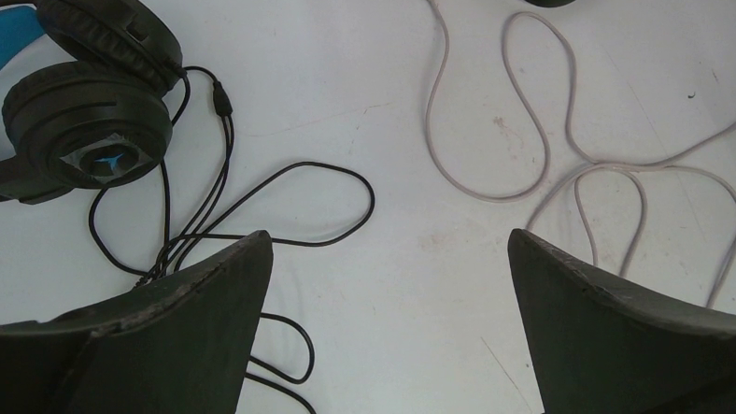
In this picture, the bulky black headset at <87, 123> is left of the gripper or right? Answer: left
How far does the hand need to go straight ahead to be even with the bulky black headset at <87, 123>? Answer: 12.4 centimeters
